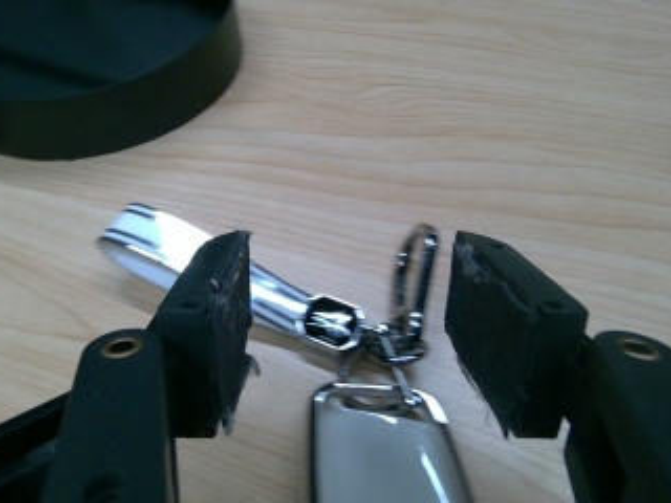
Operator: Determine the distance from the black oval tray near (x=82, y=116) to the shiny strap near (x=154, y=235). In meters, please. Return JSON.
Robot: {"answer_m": 0.074}
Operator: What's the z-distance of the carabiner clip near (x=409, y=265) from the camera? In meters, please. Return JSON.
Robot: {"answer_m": 0.160}
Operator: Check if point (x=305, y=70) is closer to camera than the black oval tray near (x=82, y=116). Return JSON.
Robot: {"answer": false}
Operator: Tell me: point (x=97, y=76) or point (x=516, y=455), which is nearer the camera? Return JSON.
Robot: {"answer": "point (x=516, y=455)"}
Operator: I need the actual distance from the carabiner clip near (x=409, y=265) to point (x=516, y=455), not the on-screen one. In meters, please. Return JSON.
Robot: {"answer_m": 0.066}
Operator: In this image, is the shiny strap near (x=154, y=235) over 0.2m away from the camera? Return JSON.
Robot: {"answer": false}
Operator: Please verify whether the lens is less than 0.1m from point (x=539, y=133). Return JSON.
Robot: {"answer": false}
